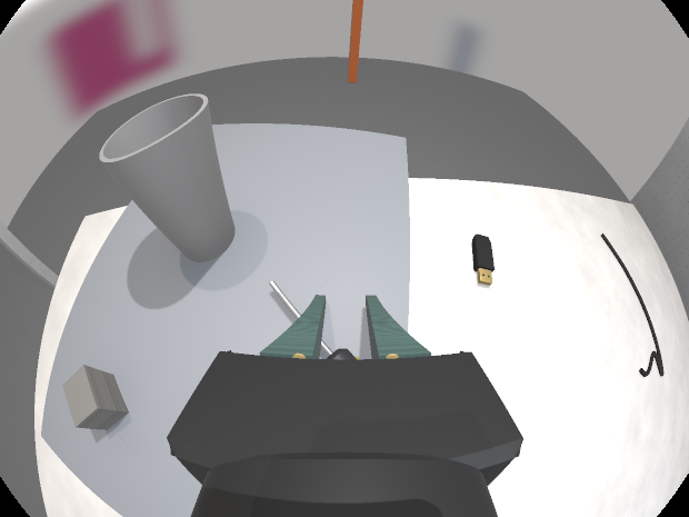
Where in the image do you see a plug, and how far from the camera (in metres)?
(482, 258), 0.187 metres

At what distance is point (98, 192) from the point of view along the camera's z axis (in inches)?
55.09

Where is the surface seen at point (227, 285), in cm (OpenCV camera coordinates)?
(-8.6, 2.0, 17.2)

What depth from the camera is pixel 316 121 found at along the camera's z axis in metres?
1.875

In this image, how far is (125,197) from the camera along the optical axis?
1363 mm

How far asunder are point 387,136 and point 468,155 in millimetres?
1884

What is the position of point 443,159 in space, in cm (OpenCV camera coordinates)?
(73.9, -73.2, 168.8)

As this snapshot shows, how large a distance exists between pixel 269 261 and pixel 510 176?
2.161 meters

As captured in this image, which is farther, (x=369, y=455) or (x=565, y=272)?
(x=565, y=272)

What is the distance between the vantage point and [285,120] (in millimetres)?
1879

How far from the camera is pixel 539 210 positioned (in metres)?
0.242

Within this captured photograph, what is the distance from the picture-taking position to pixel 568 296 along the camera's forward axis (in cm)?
18.1

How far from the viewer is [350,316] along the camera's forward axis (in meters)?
0.166

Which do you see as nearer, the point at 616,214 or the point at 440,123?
the point at 616,214

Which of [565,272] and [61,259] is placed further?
[61,259]

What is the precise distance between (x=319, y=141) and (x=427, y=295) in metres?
0.209

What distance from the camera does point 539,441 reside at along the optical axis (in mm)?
114

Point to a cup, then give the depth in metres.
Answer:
(175, 175), 0.107 metres

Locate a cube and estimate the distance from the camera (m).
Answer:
(100, 394), 0.094 m

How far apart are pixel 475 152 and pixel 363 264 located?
83.97 inches
